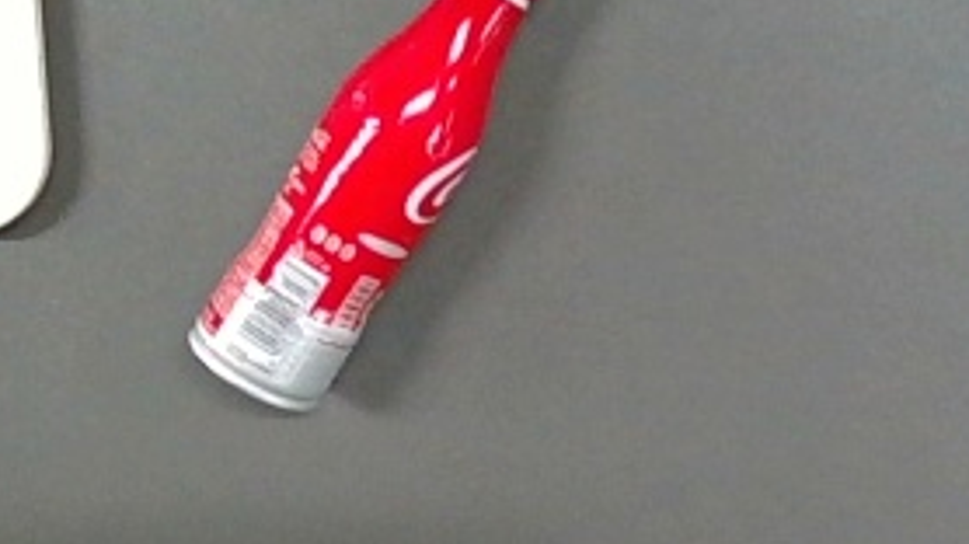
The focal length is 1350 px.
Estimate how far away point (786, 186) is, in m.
0.50
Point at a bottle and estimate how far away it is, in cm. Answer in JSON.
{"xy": [381, 169], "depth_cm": 45.6}
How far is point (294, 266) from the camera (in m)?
0.46
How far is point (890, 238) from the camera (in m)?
0.50
